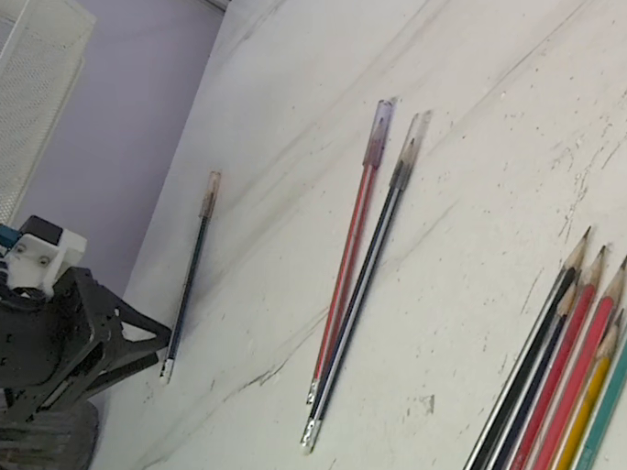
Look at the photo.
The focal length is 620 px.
Input: What's the depth of the surface at (505, 20) in this frame?
[1] 25 inches [2] 14 inches
Output: 2
Input: Estimate the true distance between the surface at (210, 449) and the surface at (505, 20).
[1] 14 inches [2] 7 inches [3] 3 inches
Output: 1
Input: What's the camera depth reading for the surface at (220, 324)?
[1] 40 inches [2] 22 inches
Output: 2
Input: If I'm looking through this camera, how far away is the surface at (291, 202)?
[1] 12 inches [2] 4 inches [3] 7 inches [4] 21 inches
Output: 4
Input: Can you tell how far the surface at (333, 96) is from the camera?
[1] 40 inches [2] 21 inches
Output: 2
